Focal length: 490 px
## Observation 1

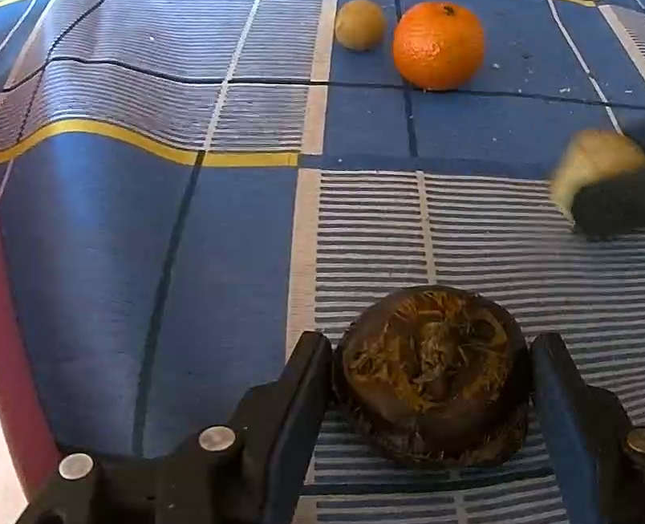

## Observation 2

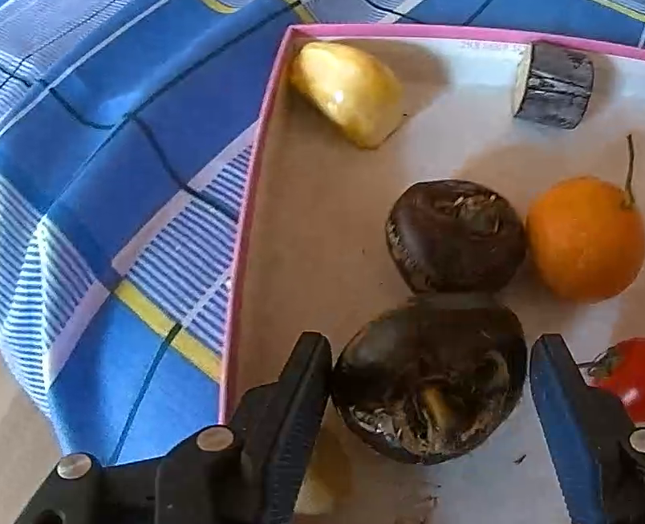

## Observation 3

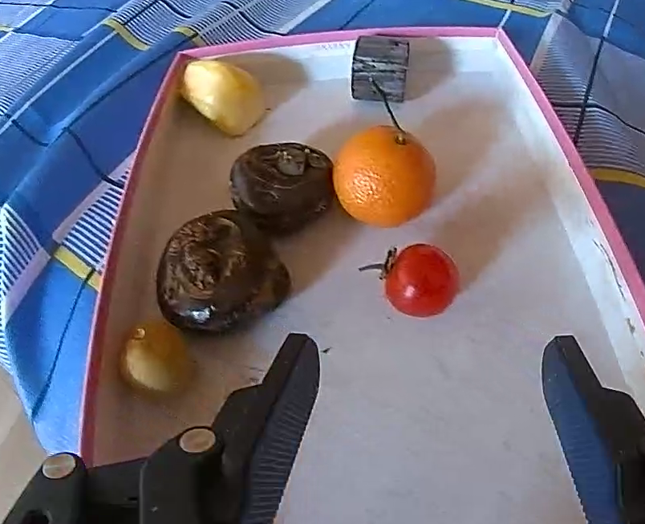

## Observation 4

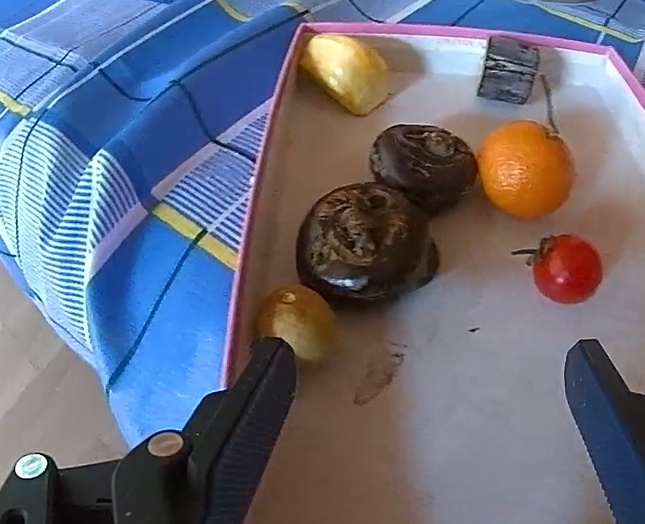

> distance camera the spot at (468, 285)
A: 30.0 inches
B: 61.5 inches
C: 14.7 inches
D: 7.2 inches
D
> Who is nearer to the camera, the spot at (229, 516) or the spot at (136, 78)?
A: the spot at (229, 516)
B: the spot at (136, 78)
A
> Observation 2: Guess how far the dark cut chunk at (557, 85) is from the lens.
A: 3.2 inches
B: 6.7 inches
B
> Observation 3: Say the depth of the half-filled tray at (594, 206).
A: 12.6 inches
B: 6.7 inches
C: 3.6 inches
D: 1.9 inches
B
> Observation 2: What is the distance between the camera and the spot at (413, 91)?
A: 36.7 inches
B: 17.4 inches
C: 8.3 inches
C
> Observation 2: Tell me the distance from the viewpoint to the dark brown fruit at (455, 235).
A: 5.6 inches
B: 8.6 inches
A
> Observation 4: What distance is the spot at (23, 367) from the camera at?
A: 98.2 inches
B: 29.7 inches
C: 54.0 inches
B
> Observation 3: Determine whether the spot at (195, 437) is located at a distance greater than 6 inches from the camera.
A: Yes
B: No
B
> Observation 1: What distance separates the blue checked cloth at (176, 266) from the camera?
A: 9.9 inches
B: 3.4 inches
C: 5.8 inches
C
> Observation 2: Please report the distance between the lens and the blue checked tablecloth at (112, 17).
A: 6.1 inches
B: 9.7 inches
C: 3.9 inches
B
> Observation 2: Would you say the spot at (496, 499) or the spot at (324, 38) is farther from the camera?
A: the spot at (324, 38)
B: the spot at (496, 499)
A
